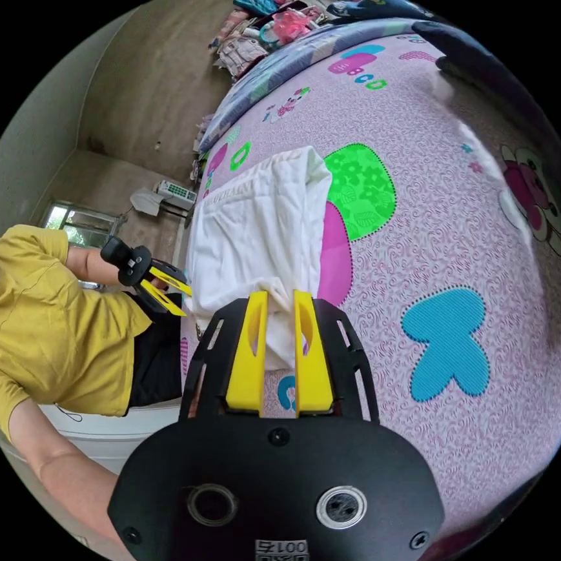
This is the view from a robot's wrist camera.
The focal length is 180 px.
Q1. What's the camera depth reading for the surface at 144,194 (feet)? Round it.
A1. 8 feet.

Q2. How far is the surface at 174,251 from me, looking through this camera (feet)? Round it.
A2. 10 feet.

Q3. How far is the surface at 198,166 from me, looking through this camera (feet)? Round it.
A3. 10 feet.

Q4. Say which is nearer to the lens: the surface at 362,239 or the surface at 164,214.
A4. The surface at 362,239.

